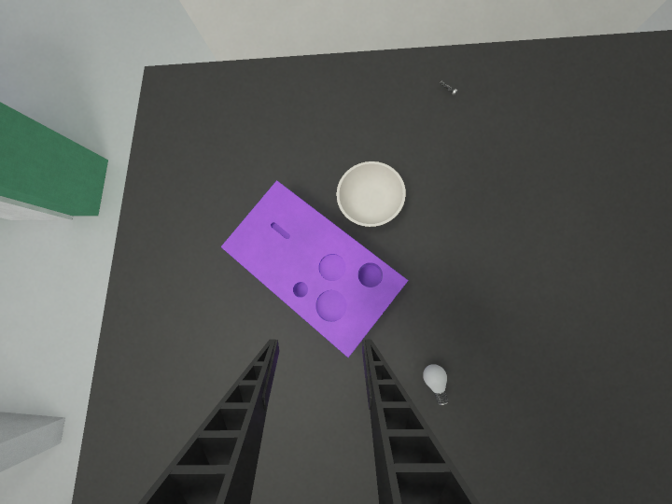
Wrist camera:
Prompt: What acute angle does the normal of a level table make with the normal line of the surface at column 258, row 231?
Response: 0°.

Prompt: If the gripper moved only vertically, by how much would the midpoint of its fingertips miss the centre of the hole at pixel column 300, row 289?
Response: 5.8 cm.

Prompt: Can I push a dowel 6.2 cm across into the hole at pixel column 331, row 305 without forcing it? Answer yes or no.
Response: No.

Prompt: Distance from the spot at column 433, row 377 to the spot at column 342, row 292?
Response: 13.0 cm.

